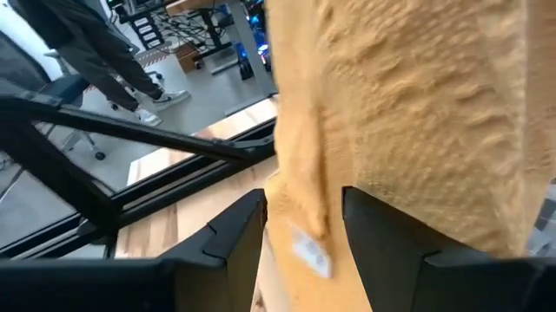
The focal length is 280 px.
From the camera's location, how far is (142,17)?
60.48 inches

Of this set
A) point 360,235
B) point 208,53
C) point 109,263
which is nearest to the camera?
point 109,263

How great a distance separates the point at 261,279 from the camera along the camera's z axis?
295mm

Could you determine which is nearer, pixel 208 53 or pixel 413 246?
pixel 413 246

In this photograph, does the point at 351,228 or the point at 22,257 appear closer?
the point at 351,228

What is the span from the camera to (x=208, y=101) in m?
2.217

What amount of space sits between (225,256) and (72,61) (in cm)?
234.6

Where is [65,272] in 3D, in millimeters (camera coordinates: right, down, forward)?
(-26, 15, 34)

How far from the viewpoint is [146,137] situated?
0.364 m

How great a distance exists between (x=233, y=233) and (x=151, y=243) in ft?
1.210

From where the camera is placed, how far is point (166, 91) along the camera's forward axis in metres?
2.571

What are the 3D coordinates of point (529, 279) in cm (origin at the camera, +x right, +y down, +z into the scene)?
(3.2, 1.6, 3.5)

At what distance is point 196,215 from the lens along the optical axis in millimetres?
397

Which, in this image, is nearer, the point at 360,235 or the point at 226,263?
the point at 226,263

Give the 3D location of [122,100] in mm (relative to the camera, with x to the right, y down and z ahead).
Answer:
(-1178, -411, 2137)

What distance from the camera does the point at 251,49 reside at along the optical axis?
71.69 inches

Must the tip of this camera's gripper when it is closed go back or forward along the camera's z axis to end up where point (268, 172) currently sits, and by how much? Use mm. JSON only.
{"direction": "forward", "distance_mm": 303}

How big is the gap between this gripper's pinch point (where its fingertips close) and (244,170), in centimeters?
33.3

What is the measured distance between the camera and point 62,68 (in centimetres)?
214.6

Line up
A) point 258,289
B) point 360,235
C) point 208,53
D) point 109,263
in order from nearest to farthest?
point 109,263
point 360,235
point 258,289
point 208,53

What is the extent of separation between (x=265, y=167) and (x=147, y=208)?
188 mm

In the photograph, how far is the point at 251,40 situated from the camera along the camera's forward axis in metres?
1.792

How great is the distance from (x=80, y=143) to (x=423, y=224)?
2900 millimetres

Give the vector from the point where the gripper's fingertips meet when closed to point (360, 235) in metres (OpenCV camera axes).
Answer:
(0.016, 0.007, -0.021)

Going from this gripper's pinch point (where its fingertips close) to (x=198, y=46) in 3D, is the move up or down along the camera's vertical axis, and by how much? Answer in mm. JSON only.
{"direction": "up", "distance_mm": 1089}

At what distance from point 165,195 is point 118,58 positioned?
202.1cm

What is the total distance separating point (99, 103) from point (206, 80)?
41.83 inches
